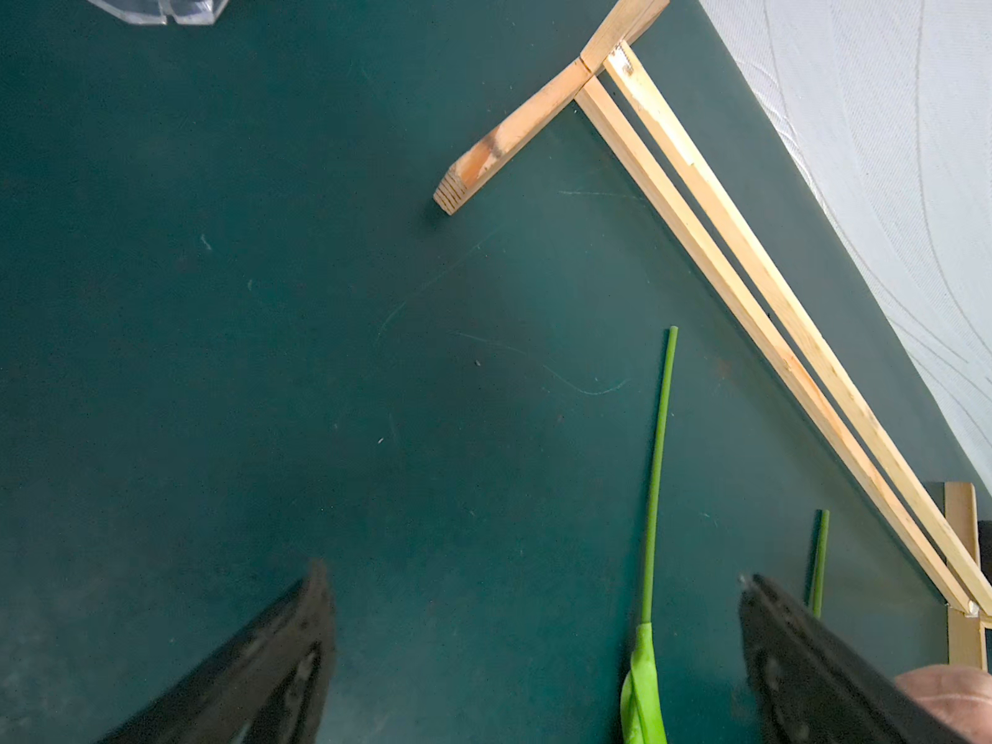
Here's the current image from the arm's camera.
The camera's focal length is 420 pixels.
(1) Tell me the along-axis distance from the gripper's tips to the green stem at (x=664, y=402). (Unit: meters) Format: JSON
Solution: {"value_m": 0.153}
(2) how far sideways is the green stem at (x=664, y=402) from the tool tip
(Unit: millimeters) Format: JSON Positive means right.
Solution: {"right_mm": 75}
